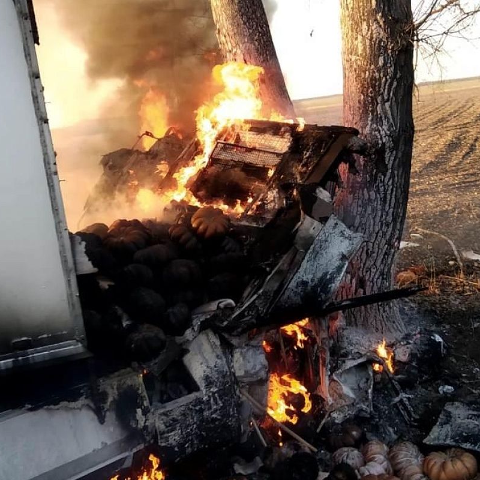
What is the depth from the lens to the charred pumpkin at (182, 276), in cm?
446.5
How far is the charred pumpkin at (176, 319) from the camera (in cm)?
415.2
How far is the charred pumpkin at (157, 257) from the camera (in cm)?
447.7
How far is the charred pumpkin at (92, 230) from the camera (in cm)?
493.8
